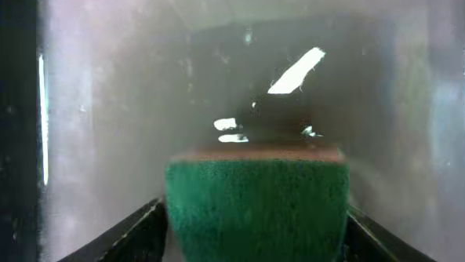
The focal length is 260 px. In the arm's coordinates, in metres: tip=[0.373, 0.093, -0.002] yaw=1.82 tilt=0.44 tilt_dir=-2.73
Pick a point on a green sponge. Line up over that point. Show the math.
Green sponge: pixel (256, 204)
Where the gripper would land: (246, 213)
Gap right in the picture ≈ 0.004 m
Gap up in the picture ≈ 0.011 m
Picture right, in the arm's axes = (cos(yaw), sin(yaw)) = (cos(1.82), sin(1.82)) = (-0.247, 0.969)
Picture up, in the arm's axes = (-sin(yaw), cos(yaw)) = (-0.969, -0.247)
Move = gap right * picture right + gap up * picture up = 0.004 * (-0.247, 0.969) + 0.011 * (-0.969, -0.247) = (-0.012, 0.001) m
New position = tip + move = (0.373, 0.093) + (-0.012, 0.001) = (0.361, 0.094) m
Distance to move = sqrt((-0.012)^2 + 0.001^2) = 0.012 m
Lined up before moving (within 0.02 m)? 0.012 < 0.02, so yes
